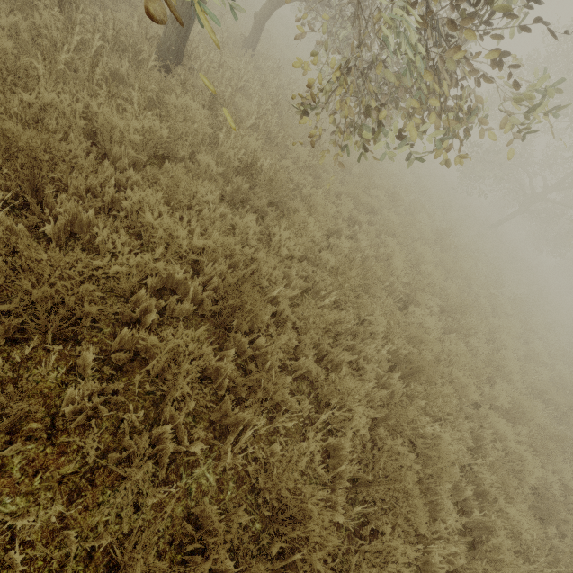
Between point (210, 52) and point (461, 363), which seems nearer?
point (461, 363)

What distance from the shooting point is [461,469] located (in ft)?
14.5

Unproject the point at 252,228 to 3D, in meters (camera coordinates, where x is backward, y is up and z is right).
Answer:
(-4.25, 0.85, -0.51)

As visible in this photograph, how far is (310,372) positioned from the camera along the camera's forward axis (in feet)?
12.0

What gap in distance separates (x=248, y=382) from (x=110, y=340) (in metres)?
1.36

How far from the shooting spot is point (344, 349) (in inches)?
176

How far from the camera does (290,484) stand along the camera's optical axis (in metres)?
2.20

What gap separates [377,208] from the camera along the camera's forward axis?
8.55 metres

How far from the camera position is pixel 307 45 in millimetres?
20191

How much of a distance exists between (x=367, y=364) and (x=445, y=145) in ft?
10.0

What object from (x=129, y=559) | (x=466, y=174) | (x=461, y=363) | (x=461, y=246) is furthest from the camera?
(x=466, y=174)

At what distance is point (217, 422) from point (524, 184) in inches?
1260

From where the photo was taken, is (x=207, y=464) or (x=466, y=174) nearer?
(x=207, y=464)

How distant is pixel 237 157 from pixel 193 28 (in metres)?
5.09

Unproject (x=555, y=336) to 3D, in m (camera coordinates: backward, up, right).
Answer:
(-11.17, -1.96, 10.45)

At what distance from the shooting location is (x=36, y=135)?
113 inches

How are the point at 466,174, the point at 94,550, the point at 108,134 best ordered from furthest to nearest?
the point at 466,174, the point at 108,134, the point at 94,550

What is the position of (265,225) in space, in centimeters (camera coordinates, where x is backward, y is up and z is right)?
(-489, 104, -35)

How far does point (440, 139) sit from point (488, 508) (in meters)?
5.11

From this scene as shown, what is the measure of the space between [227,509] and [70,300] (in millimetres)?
2061

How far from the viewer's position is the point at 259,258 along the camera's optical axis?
373 centimetres

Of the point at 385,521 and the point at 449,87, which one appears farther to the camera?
the point at 449,87

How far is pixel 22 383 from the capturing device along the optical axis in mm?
2164
